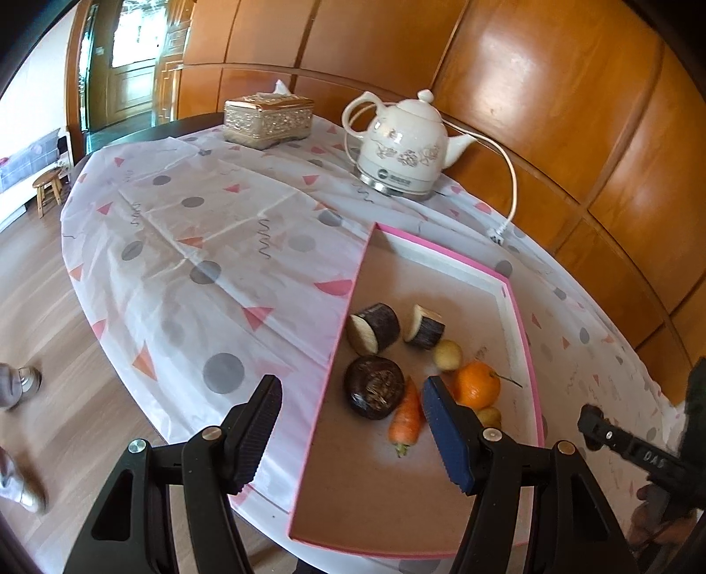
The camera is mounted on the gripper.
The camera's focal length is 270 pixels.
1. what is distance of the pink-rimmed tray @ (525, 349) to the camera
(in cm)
Around 23.4 centimetres.
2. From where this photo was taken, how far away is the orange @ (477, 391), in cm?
Its depth is about 18.5 centimetres.
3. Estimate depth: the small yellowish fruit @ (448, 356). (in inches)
It's 8.2 inches away.
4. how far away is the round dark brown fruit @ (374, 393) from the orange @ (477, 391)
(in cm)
approx 8.4 centimetres
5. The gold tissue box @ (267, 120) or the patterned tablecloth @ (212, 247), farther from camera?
The gold tissue box, by depth.
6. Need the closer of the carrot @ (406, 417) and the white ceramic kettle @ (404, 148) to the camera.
The carrot, by the look of it.
